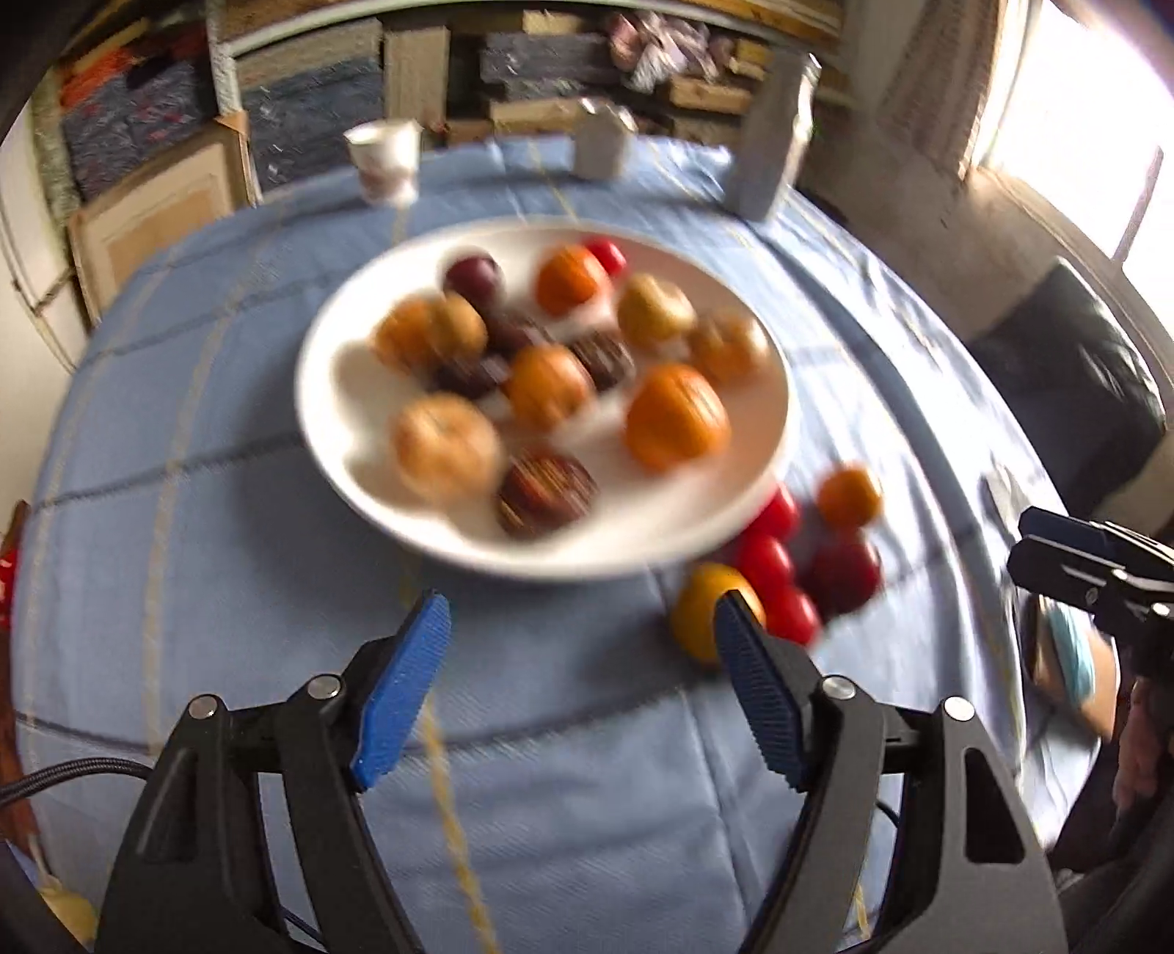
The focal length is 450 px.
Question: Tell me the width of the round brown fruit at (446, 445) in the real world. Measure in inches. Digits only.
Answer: 1.7

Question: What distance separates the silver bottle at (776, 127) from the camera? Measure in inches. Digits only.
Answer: 12.1

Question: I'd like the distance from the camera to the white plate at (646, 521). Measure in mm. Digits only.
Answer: 191

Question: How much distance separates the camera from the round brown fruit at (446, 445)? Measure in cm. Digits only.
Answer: 16.7

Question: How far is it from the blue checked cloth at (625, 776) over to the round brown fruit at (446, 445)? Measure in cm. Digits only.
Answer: 14.6

